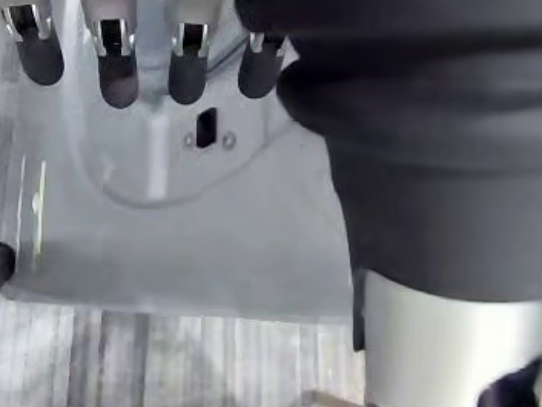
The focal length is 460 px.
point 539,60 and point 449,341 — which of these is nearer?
point 539,60

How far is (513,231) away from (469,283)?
0.041 ft

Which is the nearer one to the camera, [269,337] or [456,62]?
[456,62]

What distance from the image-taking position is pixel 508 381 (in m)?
0.093

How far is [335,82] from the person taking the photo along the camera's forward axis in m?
0.068

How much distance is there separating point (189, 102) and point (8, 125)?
47.8 centimetres

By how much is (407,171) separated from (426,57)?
0.056 ft

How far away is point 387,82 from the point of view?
6.4cm

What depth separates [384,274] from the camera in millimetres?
90

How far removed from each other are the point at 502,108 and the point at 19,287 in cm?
59.3

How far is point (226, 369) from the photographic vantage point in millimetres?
681

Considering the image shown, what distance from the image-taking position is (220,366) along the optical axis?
2.215 feet

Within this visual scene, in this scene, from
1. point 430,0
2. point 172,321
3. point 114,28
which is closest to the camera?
point 430,0

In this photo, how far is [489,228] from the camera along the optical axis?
7.2 cm

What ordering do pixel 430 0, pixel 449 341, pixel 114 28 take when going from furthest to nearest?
1. pixel 114 28
2. pixel 449 341
3. pixel 430 0

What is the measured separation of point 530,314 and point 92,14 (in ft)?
0.461

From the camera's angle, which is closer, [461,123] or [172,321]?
[461,123]

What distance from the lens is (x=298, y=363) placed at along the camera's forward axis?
2.469 feet

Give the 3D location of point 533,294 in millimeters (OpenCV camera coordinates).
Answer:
(41, 14, 80)

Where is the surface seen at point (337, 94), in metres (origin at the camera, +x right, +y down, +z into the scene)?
(0.009, -0.016, 0.067)

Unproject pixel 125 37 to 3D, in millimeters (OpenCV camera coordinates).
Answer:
(-52, -58, 153)

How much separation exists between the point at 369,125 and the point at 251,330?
26.60 inches

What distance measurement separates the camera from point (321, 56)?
67mm
